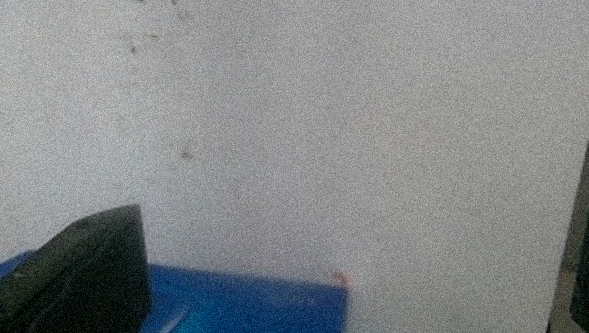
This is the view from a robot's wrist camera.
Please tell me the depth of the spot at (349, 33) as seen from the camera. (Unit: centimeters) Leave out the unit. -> 29.3
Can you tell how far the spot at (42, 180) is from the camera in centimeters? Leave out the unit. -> 34.7
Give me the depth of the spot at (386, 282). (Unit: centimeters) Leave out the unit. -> 32.1
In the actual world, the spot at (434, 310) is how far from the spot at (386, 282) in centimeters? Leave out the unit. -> 3.9
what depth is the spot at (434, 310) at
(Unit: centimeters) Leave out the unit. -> 32.0
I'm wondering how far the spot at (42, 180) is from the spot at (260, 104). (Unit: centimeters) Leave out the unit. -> 17.3
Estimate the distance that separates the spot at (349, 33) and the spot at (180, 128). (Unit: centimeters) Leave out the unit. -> 12.7
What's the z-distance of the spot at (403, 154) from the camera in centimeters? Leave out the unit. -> 30.2
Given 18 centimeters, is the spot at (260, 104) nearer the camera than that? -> no
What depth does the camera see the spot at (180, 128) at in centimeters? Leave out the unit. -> 32.2
